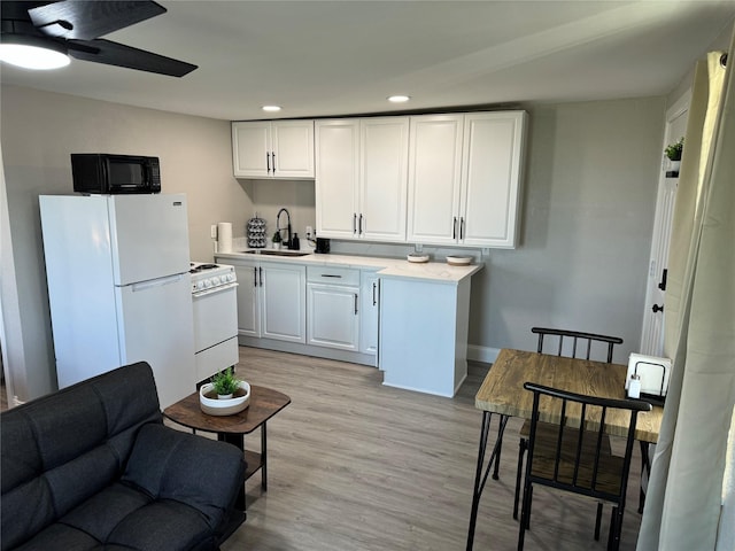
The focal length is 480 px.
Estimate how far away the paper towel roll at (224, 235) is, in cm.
491.4
